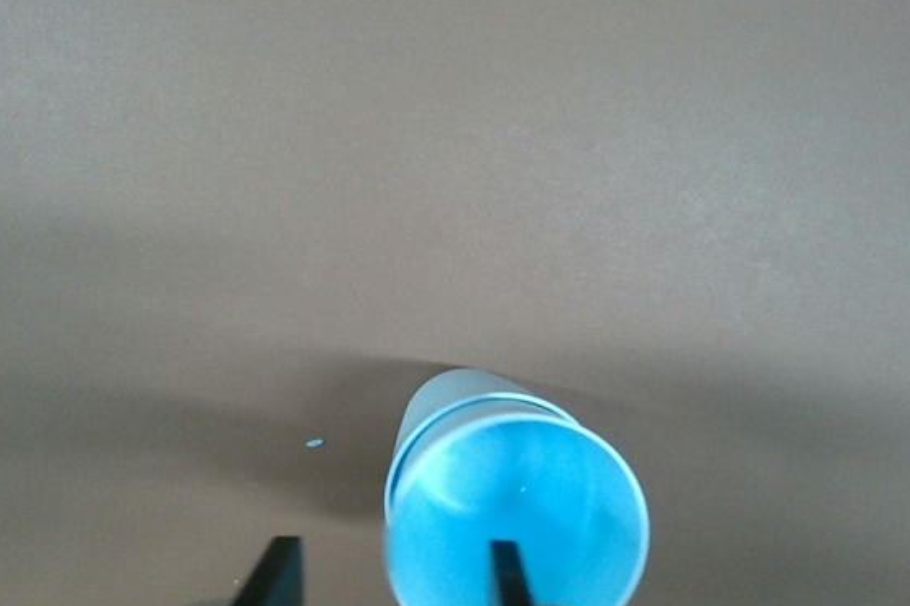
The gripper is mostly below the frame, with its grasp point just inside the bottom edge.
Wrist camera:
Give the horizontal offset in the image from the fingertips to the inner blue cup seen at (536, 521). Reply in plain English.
Approximately 53 mm right.
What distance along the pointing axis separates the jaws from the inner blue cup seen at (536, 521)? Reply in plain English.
About 103 mm.
